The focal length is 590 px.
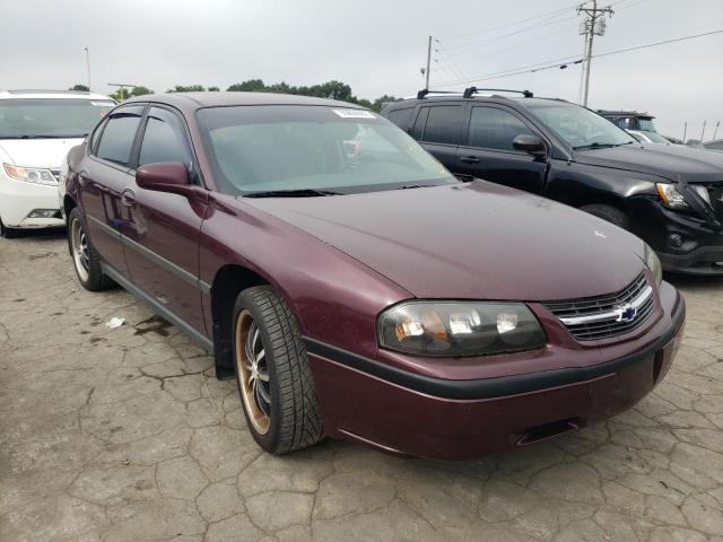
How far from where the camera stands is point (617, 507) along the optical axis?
7.13 feet

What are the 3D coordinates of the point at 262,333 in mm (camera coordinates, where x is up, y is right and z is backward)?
(-241, -380, -2287)

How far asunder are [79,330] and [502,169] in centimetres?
398

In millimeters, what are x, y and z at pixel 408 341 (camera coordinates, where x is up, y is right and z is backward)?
(-224, 149, -1885)

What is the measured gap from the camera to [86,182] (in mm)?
4211

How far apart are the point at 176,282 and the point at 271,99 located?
4.01 ft

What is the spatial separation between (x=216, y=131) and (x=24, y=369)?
1.72m

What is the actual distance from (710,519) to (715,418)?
866 millimetres

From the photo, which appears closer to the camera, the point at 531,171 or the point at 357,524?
the point at 357,524

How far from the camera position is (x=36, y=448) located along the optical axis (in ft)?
8.34

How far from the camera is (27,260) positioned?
5773mm

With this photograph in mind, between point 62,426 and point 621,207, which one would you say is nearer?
point 62,426

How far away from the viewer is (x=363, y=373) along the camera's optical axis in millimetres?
1948

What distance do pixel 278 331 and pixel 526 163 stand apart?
13.2ft

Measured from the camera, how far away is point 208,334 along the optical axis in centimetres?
283

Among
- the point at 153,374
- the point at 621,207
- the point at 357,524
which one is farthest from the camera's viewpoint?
the point at 621,207

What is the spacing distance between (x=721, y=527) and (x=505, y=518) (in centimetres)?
74

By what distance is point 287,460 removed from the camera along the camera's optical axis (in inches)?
96.7

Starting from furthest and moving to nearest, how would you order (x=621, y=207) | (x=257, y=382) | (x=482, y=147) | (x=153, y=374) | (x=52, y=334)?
(x=482, y=147), (x=621, y=207), (x=52, y=334), (x=153, y=374), (x=257, y=382)

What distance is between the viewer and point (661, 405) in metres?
2.94

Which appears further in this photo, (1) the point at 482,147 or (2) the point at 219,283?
(1) the point at 482,147

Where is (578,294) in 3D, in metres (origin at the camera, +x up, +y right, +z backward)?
(-0.08, 0.75, -2.05)

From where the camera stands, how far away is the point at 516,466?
2.42m
